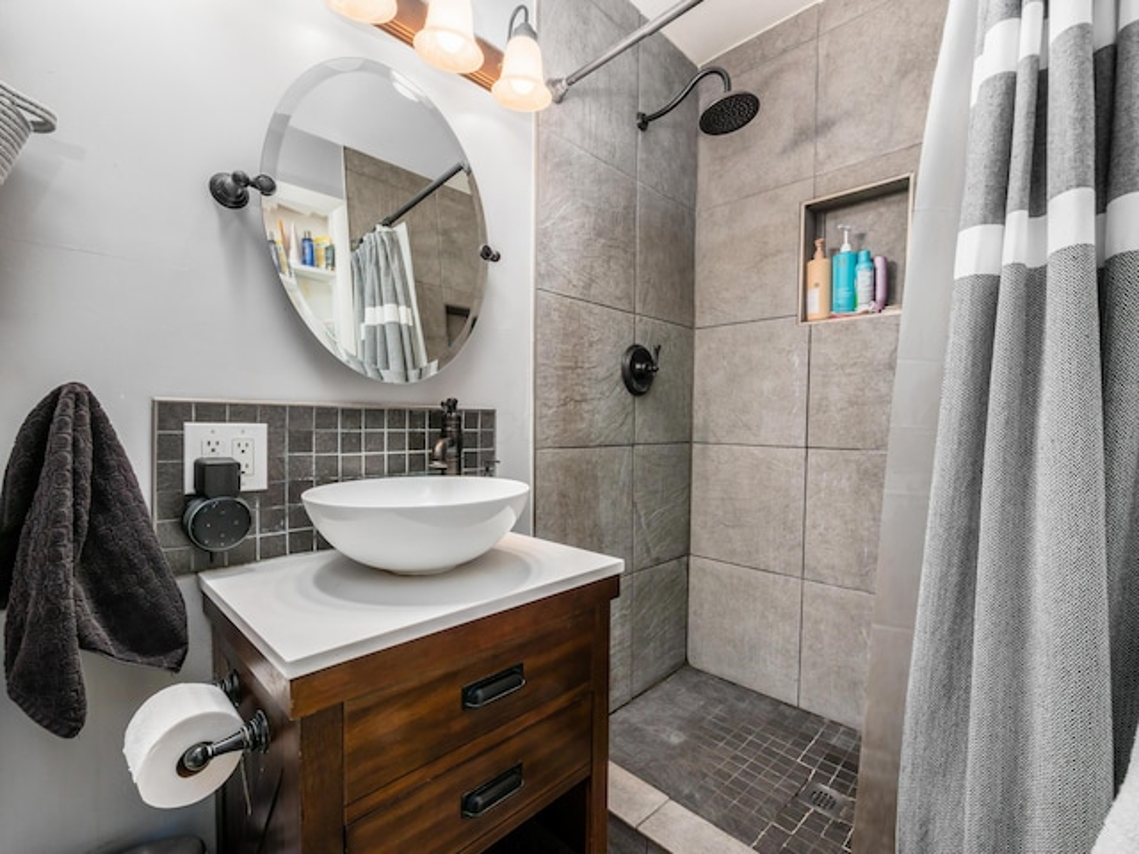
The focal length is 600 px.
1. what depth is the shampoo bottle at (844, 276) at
150.6 centimeters
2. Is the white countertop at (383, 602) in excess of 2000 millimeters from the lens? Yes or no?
no
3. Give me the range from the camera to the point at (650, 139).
161.1 centimeters
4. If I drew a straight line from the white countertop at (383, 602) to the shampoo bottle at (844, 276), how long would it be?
134.1 centimeters
